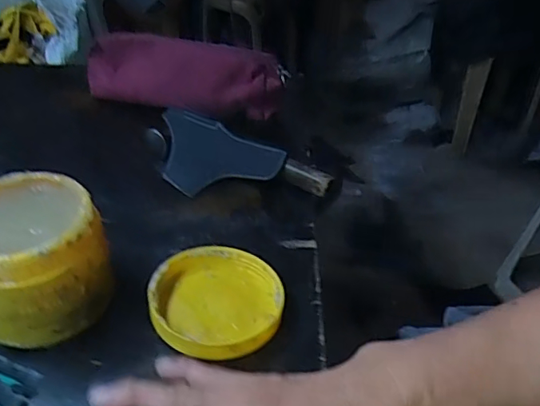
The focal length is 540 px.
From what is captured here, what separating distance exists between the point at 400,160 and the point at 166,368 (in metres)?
1.49

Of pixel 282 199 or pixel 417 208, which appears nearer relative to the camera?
pixel 282 199

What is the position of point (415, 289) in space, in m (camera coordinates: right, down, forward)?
(0.372, 0.221, 1.375)

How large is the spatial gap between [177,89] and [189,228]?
202mm

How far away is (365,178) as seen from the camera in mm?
1768

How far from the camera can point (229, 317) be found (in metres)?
0.39

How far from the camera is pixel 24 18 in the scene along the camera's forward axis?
83.7 cm

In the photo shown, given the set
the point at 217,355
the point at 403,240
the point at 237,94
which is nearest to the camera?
the point at 217,355

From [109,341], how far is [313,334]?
0.471 ft

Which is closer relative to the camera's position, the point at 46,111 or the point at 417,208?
the point at 46,111

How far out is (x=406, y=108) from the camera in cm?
195.5

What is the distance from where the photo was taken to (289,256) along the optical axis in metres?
0.44

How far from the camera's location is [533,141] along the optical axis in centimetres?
179.7

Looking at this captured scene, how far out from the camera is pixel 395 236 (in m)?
1.50

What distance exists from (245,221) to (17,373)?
0.21m

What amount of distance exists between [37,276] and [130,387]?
0.09 meters

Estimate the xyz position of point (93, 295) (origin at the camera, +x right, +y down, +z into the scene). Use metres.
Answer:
(-0.120, 0.063, 0.368)

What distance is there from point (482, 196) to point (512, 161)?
0.23 meters

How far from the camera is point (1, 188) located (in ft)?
1.22

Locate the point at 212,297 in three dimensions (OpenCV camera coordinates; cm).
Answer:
(-4.3, 7.1, 40.2)

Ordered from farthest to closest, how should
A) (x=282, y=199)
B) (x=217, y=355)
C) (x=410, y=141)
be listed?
(x=410, y=141) > (x=282, y=199) > (x=217, y=355)

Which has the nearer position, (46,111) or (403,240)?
(46,111)

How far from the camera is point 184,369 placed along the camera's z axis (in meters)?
0.34
